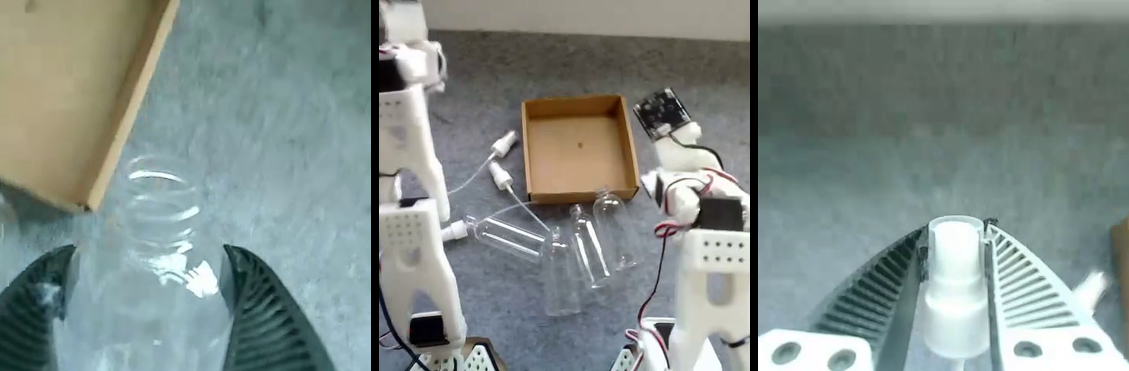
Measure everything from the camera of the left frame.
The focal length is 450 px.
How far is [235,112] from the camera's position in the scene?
29.1 centimetres

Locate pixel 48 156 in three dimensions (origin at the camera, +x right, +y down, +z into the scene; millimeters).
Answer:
(-74, -16, 242)

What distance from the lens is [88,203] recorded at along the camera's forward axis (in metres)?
0.206

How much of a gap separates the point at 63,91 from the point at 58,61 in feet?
0.057

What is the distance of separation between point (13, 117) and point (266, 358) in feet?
0.648

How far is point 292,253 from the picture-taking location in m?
0.295

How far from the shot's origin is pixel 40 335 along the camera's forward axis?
0.303ft

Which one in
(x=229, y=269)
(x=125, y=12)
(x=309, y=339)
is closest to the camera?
(x=309, y=339)

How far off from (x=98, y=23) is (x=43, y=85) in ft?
0.166

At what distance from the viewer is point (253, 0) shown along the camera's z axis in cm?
30.4

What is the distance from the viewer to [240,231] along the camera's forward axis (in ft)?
0.927

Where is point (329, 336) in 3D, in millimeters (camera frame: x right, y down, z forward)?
(92, 96, 298)

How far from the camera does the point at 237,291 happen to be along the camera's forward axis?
0.356ft

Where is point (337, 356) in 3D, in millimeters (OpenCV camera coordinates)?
(97, 109, 298)

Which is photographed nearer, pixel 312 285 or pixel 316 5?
pixel 312 285

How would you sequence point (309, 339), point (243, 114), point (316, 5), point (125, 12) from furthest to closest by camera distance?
point (316, 5) > point (243, 114) > point (125, 12) > point (309, 339)

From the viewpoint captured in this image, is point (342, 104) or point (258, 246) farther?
point (342, 104)

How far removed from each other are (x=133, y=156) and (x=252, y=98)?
91 mm

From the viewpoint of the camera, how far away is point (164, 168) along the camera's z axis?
0.268 meters

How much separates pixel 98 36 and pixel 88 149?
6.8 cm

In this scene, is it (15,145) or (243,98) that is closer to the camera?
(15,145)

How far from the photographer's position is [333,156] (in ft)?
1.038

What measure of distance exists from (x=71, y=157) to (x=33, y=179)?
0.024 m
